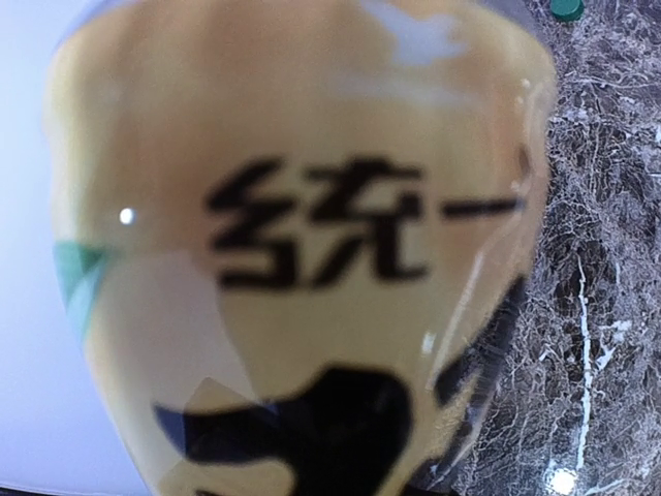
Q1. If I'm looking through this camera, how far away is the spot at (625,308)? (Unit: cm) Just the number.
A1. 20.1

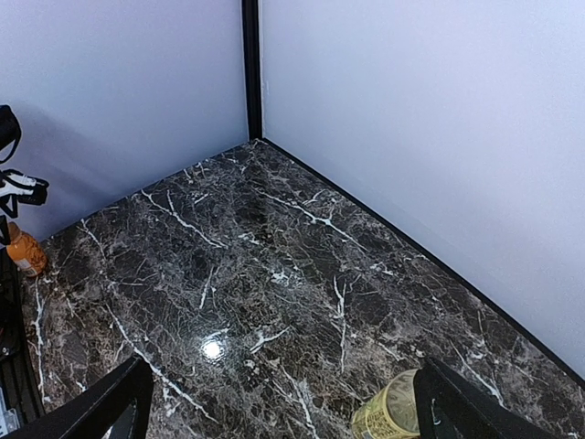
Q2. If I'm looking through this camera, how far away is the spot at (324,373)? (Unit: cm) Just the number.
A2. 40.6

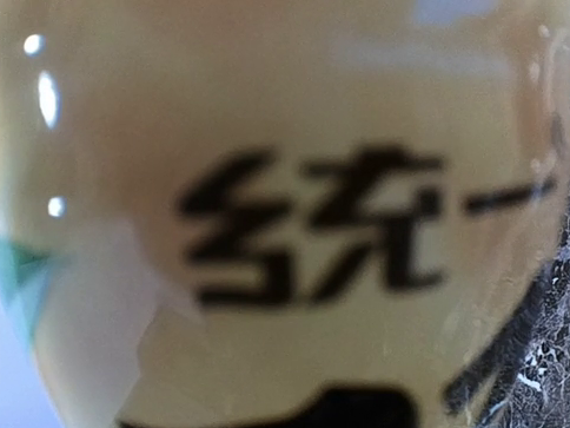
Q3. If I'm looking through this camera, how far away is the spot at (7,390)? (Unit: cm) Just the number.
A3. 44.5

